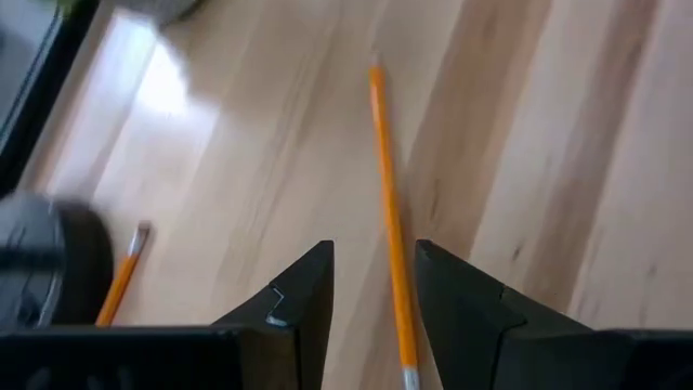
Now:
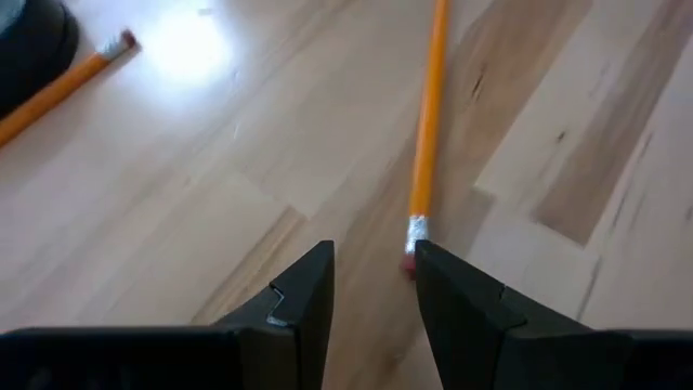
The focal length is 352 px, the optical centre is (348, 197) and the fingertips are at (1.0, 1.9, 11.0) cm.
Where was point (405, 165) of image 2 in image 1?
[389, 307]
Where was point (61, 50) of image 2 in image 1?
[102, 262]
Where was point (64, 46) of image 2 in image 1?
[103, 256]
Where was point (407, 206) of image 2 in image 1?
[399, 358]
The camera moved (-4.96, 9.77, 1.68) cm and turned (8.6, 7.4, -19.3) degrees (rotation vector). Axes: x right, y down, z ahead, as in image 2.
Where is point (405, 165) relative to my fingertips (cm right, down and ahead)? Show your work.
Same point in image 1: (389, 307)
Lens distortion: small
Corrected for the turn = (389, 307) rotated by (-8.6, -7.4, 19.3) degrees = (295, 368)
Disparity in y = 368 - 165 = 203 px
Pixels from centre = 368 - 197 = 171 px
Depth = (focal length × move down - pixels from centre × move ahead) / disparity = (352 × 9.77 - 171 × 1.68) / 203 = (3439.04 - 287.28) / 203 = 3151.76 / 203 = 15.5 cm
Right of the camera = (x - centre x) × depth / focal length = (405 - 348) × 15.5 / 352 = 2.5 cm
Down from the camera = (y - centre y) × depth / focal length = (165 - 197) × 15.5 / 352 = -1.4 cm
Offset = (right, down, depth) - fingertips = (2.5, -1.4, 15.5) - (1.0, 1.9, 11.0) = (1.5, -3.3, 4.5) cm
Is that point where the fingertips would close? no
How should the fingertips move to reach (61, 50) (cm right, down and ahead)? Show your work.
Same point in image 1: (102, 262)
Lens distortion: small
Corrected for the turn = (102, 262) rotated by (-8.6, -7.4, 19.3) degrees = (2, 221)
Disparity in y = 221 - 50 = 171 px
Pixels from centre = 221 - 197 = 24 px
Depth = (focal length × move down - pixels from centre × move ahead) / disparity = (352 × 9.77 - 24 × 1.68) / 171 = (3439.04 - 40.32) / 171 = 3398.72 / 171 = 19.9 cm
Right of the camera ≈ -16.5 cm
Down from the camera ≈ -8.4 cm
Offset = (right, down, depth) - fingertips = (-16.5, -8.4, 19.9) - (1.0, 1.9, 11.0) = (-17.5, -10.3, 8.9) cm
Is that point where the fingertips would close? no
